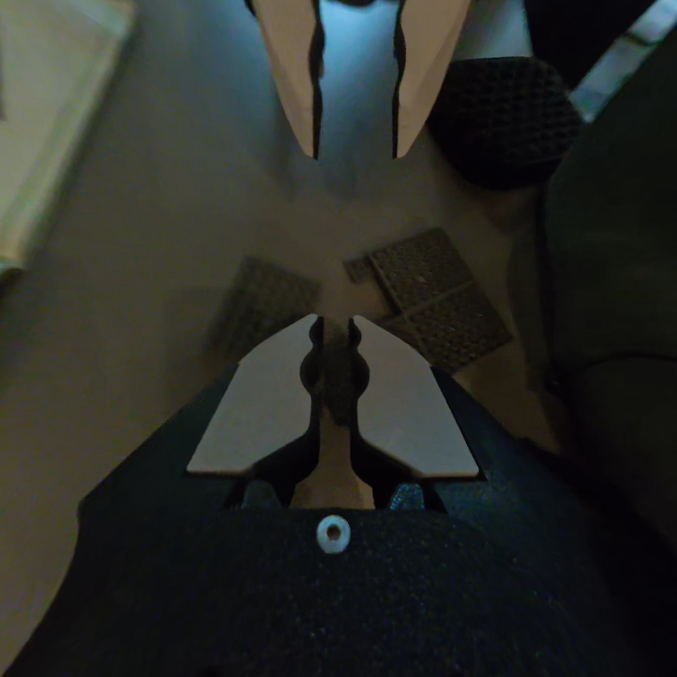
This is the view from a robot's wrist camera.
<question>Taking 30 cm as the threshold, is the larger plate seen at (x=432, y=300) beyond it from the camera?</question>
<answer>No.</answer>
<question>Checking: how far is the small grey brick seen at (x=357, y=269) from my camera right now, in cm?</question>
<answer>It's 19.4 cm away.</answer>
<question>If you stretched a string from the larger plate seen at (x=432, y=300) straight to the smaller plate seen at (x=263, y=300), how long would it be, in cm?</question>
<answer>I'd say 11.1 cm.</answer>
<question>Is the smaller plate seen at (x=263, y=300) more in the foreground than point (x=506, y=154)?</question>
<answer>Yes.</answer>
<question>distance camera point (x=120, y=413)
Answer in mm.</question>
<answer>139 mm or so.</answer>
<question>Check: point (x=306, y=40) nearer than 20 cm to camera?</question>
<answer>Yes.</answer>
